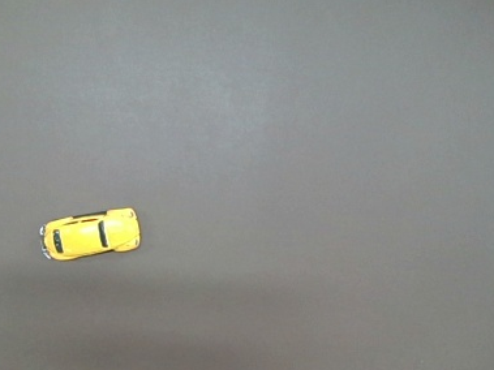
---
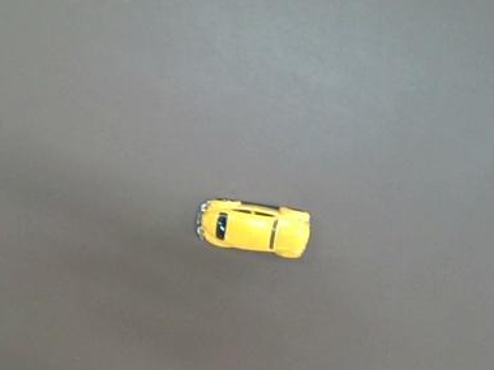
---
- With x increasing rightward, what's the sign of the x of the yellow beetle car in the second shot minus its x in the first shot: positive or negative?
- positive
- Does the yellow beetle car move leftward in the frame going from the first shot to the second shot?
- no
